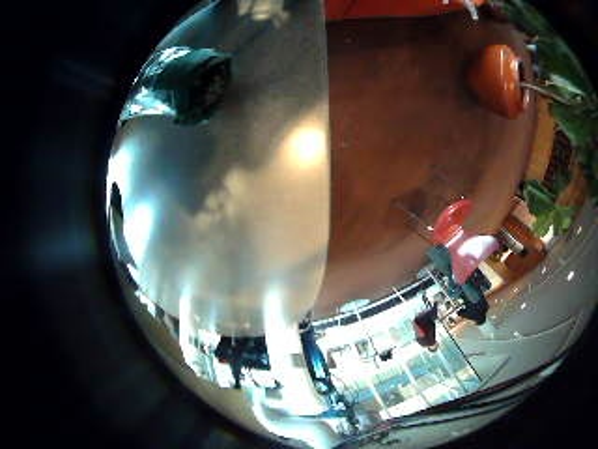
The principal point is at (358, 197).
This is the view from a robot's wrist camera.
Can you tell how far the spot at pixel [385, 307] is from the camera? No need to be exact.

2.7 m.

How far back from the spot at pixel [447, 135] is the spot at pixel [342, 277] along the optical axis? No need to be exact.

0.6 m.

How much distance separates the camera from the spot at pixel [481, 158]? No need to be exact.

1.4 m.

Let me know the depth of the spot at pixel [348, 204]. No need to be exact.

1.1 m.

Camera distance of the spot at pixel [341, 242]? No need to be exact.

1.3 m.

